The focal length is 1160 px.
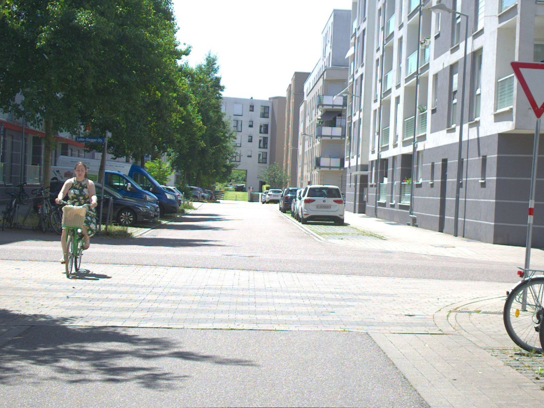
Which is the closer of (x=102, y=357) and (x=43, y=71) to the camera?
(x=102, y=357)

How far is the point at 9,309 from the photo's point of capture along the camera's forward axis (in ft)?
45.3

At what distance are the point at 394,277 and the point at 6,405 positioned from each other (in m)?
13.3

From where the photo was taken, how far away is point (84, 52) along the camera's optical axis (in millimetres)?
31804

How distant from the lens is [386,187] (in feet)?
202

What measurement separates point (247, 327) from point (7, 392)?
177 inches

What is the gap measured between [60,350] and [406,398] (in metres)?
3.54

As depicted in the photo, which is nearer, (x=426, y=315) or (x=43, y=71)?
(x=426, y=315)

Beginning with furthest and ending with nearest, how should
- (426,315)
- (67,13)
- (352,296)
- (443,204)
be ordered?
(443,204)
(67,13)
(352,296)
(426,315)

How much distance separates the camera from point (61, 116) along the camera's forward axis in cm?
3214

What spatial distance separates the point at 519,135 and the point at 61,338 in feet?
76.2

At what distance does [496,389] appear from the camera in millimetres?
9073

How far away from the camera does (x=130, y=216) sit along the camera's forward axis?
4135 cm

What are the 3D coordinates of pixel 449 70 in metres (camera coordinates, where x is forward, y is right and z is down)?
(43.52, 6.65, -4.95)

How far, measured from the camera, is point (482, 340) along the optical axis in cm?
1188

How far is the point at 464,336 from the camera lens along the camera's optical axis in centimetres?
1223

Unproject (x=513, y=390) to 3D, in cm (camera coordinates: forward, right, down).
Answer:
(891, 185, 142)

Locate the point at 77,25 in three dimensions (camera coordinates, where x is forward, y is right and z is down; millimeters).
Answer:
(31565, -5291, -4804)

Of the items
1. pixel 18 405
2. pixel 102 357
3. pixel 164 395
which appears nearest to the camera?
pixel 18 405

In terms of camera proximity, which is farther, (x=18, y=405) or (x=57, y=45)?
(x=57, y=45)

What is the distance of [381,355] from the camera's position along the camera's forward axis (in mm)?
10602

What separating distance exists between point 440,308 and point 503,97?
19.3 m

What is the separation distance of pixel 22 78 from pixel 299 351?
79.0ft
